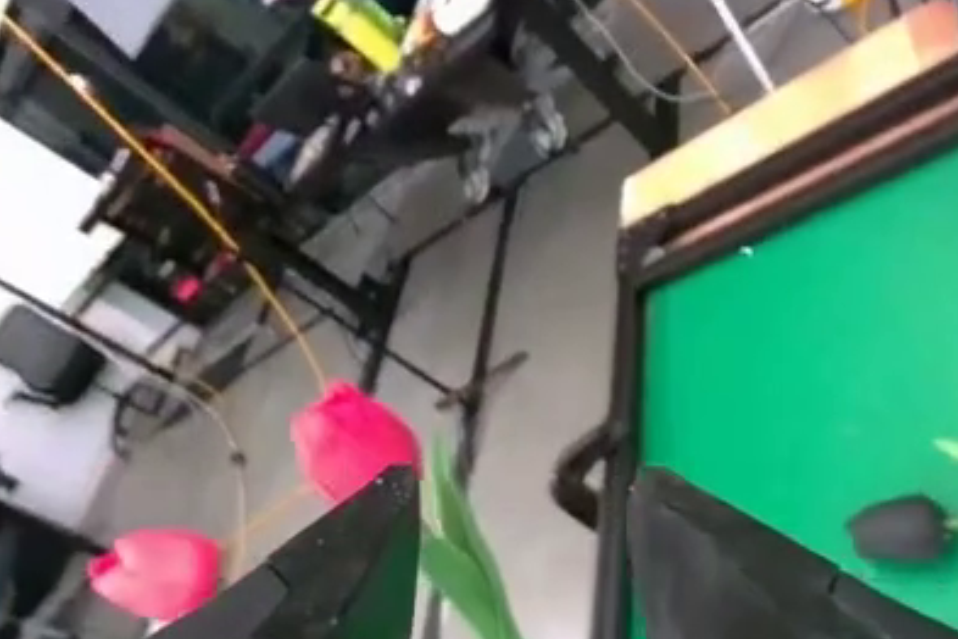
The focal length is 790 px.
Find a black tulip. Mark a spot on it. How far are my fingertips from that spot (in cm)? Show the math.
Where the fingertips would meet: at (531, 500), depth ≈ 11.0 cm
Black tulip: at (898, 528), depth ≈ 40.9 cm
Ahead = object depth - fingertip depth = 40.9 - 11.0 = 29.9 cm
Right of the fingertips ≈ 21.9 cm
Down from the fingertips ≈ 6.7 cm
Distance = √(ahead² + right² + down²) = √(29.9² + 21.9² + 6.7²) = 37.7 cm
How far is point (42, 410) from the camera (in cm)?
572.1
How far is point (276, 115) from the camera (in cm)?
276.9
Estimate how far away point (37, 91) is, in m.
4.457
